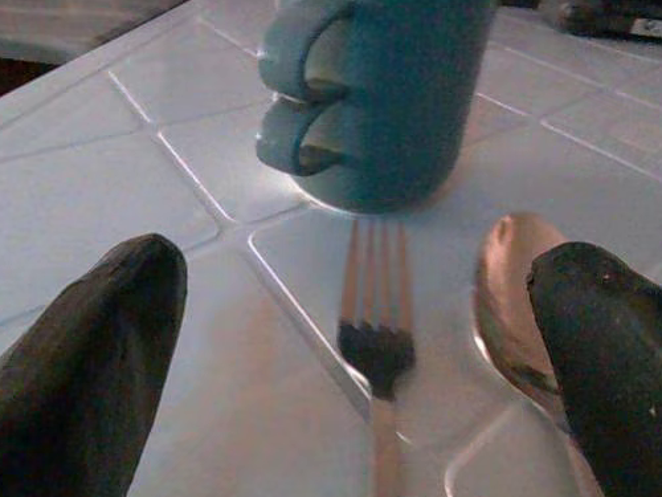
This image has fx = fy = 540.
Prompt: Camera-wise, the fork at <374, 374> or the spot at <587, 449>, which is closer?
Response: The spot at <587, 449>.

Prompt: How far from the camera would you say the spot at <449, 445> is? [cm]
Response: 12.2 cm or so.

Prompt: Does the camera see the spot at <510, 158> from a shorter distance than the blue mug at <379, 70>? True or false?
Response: false

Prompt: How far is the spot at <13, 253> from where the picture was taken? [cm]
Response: It's about 16.7 cm away.

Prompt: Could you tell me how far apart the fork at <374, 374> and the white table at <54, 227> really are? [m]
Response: Around 0.120 m.

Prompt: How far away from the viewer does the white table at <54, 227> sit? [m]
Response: It's 0.180 m away.

